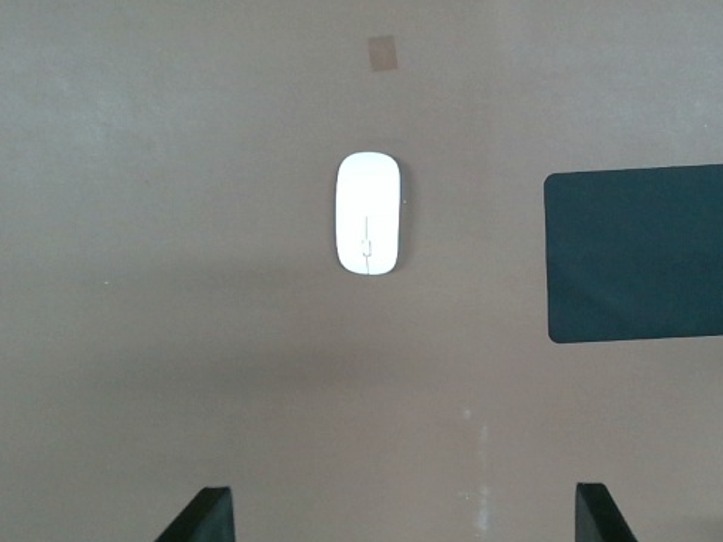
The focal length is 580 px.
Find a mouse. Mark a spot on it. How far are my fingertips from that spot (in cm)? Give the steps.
Where the fingertips would meet: at (407, 495), depth ≈ 16.4 cm
Mouse: at (368, 176), depth ≈ 52.8 cm
Ahead = object depth − fingertip depth = 52.8 − 16.4 = 36.4 cm
Right of the fingertips ≈ -5.9 cm
Down from the fingertips ≈ -15.3 cm
Straight-line distance = √(ahead² + right² + down²) = √(36.4² + (-5.9)² + (-15.3)²) = 39.9 cm
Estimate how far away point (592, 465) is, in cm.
58.5
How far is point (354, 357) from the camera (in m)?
0.570
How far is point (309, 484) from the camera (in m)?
0.596
